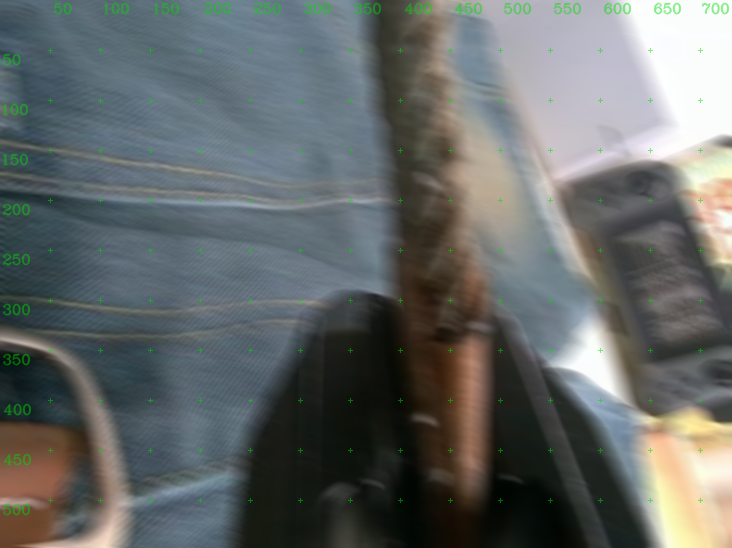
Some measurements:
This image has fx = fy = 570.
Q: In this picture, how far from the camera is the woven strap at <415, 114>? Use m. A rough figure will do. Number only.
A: 0.06
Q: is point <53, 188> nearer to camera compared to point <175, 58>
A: yes
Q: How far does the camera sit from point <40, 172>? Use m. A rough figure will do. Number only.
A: 0.12
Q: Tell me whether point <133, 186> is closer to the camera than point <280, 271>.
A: yes
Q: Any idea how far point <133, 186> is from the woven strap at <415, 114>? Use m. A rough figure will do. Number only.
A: 0.10
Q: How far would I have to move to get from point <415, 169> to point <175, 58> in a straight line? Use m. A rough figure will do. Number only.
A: 0.15
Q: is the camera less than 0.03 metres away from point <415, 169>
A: no
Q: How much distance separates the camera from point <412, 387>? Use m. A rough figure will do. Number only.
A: 0.06
